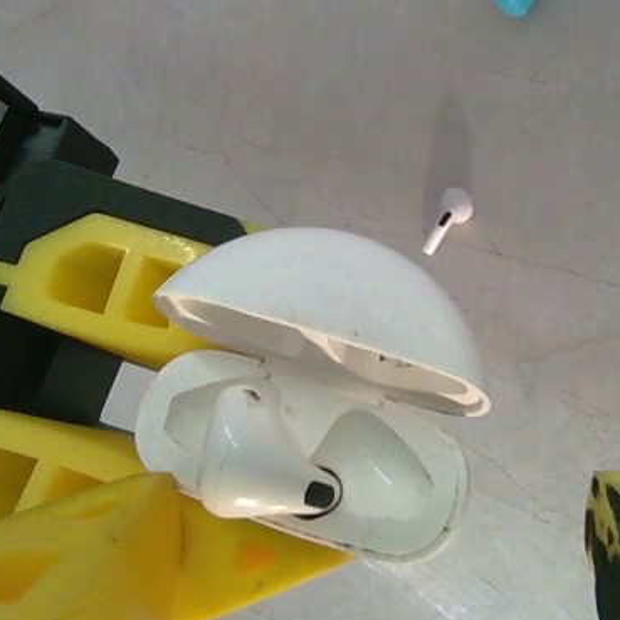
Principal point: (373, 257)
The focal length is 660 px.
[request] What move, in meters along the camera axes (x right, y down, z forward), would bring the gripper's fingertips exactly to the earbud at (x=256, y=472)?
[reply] (-0.017, -0.007, -0.007)
